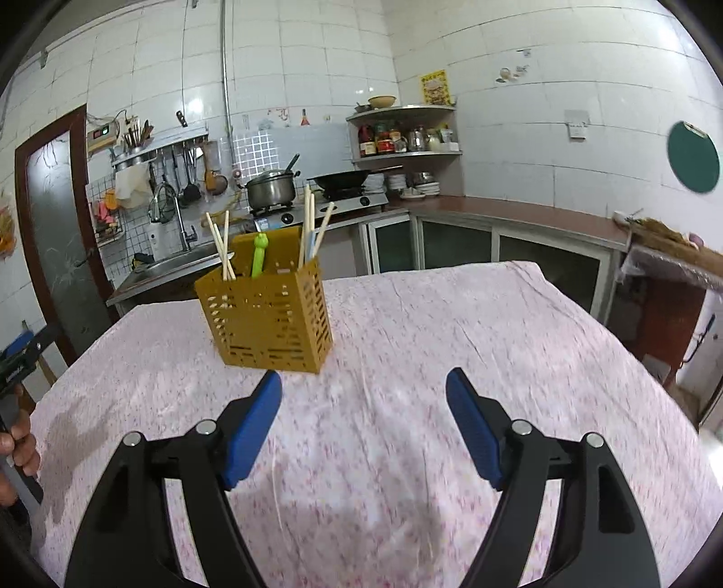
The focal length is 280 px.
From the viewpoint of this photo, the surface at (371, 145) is 170.0 cm away.
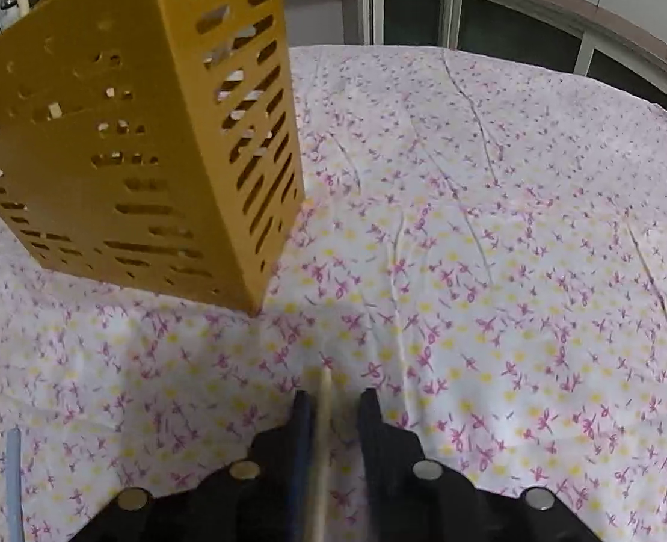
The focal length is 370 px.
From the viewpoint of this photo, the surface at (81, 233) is 12.9 cm away.
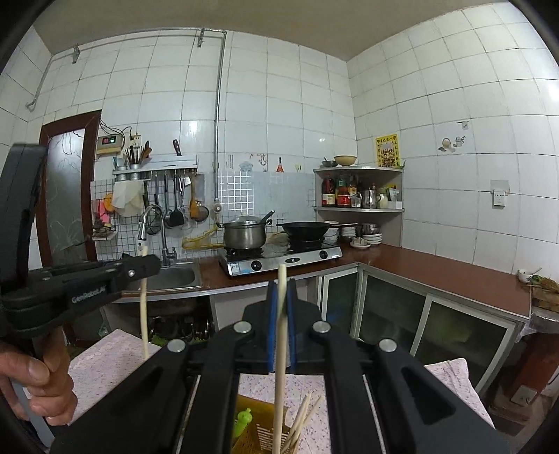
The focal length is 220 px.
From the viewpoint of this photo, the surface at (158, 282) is 96.8 cm away.
